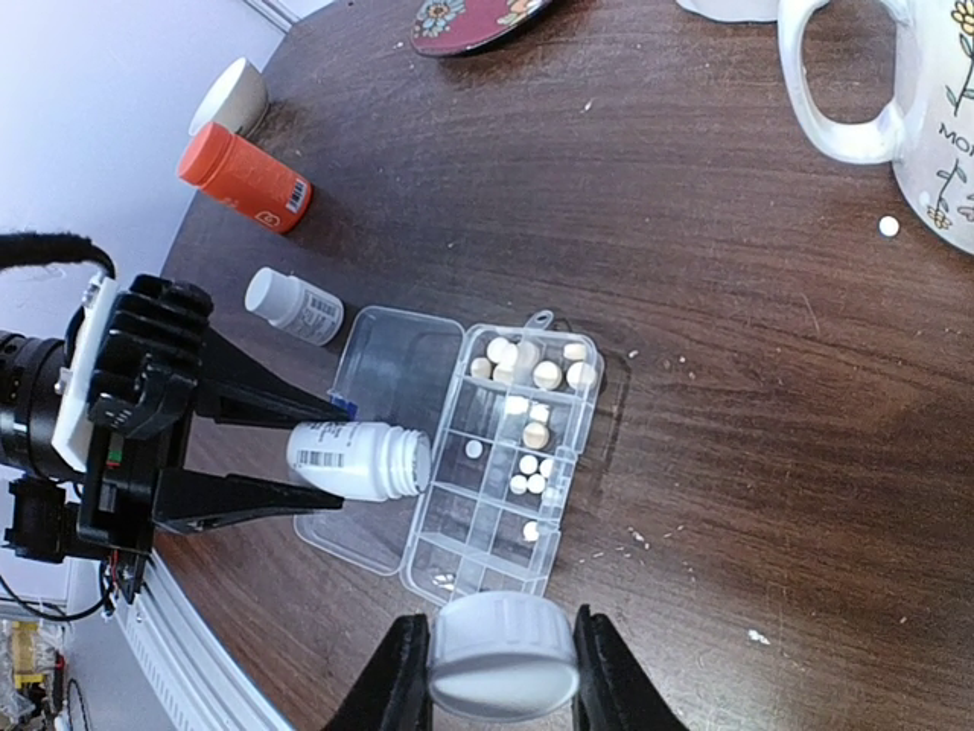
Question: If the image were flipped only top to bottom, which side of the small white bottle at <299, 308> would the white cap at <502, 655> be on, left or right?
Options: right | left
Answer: right

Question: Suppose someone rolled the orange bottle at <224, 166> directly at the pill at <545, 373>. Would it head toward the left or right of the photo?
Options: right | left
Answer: right

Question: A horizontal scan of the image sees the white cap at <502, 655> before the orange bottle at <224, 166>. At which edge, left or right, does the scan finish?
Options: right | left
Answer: left

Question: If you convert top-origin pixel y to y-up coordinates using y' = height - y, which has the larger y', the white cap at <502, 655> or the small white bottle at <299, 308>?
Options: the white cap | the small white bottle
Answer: the small white bottle

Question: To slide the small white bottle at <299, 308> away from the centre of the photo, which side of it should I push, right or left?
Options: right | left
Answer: right

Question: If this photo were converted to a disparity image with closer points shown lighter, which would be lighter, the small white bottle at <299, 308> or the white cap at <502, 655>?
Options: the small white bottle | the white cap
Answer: the white cap

